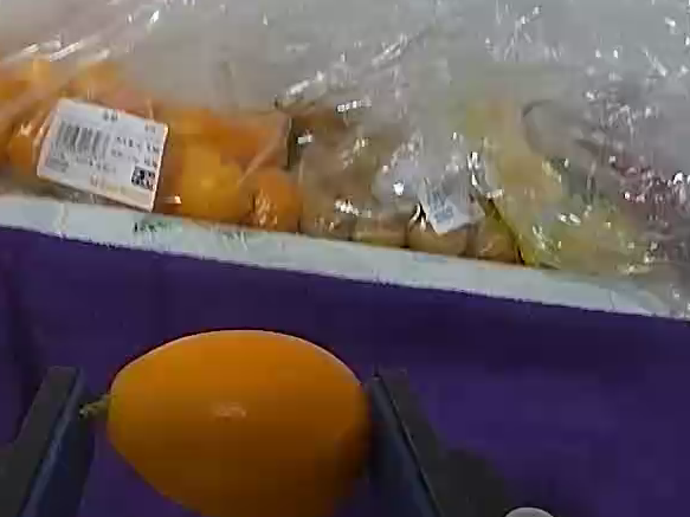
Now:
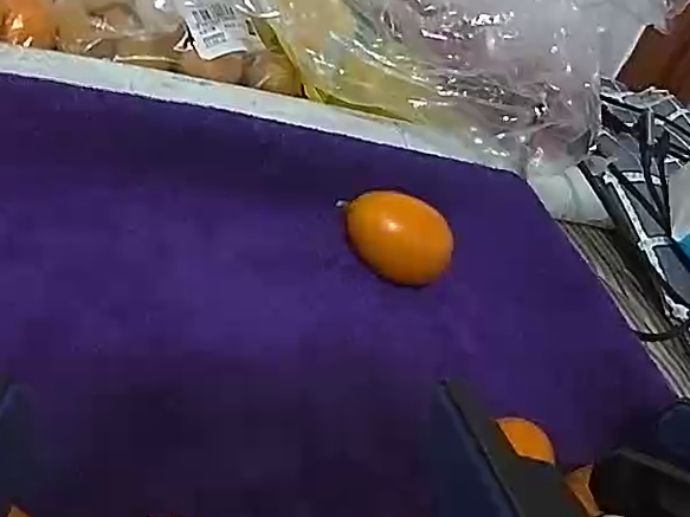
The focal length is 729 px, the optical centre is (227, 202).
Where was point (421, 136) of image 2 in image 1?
[626, 296]
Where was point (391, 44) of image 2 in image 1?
[598, 211]
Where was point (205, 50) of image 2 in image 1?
[437, 225]
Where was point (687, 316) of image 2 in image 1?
out of view
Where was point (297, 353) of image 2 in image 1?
hidden
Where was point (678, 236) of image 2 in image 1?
out of view
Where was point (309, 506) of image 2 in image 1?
out of view
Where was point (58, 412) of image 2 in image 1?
out of view
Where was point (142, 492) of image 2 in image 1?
out of view
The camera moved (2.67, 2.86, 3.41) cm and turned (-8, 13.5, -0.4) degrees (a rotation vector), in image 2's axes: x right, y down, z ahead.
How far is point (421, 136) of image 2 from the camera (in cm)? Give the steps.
Match in image 1: (626, 296)
Lens distortion: too large to triangulate
Depth by eye ≈ 30.7 cm
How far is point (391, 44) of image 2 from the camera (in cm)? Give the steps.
Match in image 1: (598, 211)
Lens distortion: too large to triangulate
Depth by eye ≈ 31.7 cm
